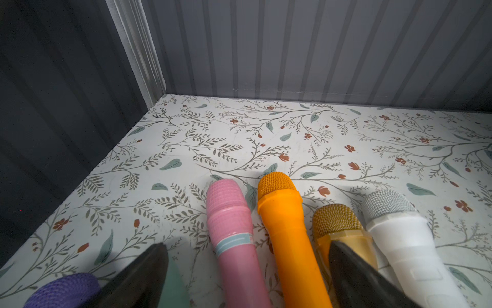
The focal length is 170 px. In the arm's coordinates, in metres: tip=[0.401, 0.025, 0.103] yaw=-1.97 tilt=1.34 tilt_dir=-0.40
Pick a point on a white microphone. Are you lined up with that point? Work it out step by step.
White microphone: at (397, 227)
Going straight down, the gripper lands at: (245, 285)
Error right in the image ≈ 0.143 m
Error up in the image ≈ 0.042 m
Image right, in the arm's axes = (cos(yaw), sin(yaw)) = (cos(-1.97), sin(-1.97)) = (-0.389, -0.921)
Image up, in the arm's axes = (-sin(yaw), cos(yaw)) = (0.921, -0.389)
Move = error right * image right + error up * image up = 0.143 * (-0.389, -0.921) + 0.042 * (0.921, -0.389) = (-0.017, -0.148) m
Target = tip + move = (0.401, 0.025) + (-0.017, -0.148) = (0.384, -0.123) m
Distance to move = sqrt((-0.017)^2 + (-0.148)^2) = 0.149 m
Lined up (within 0.02 m)? 0.149 >= 0.02, so no
